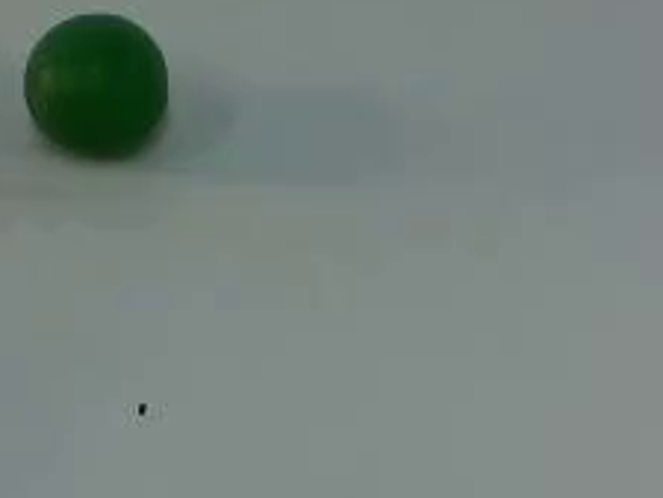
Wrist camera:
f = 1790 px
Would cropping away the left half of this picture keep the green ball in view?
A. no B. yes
A. no
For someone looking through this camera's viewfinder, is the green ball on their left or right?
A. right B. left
B. left
